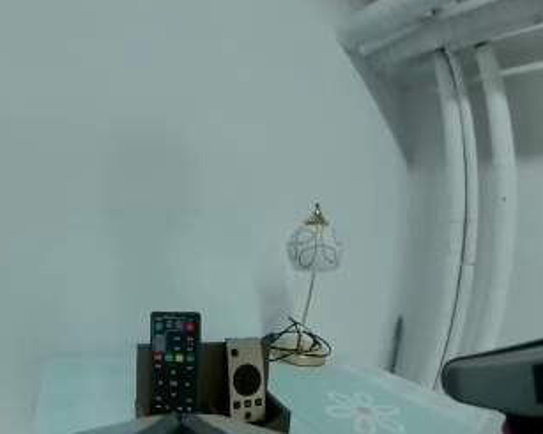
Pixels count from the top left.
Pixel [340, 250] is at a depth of 0.66 m.
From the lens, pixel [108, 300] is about 0.53 m away.
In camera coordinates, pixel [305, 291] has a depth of 0.93 m.
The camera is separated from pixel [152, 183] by 0.64 m.
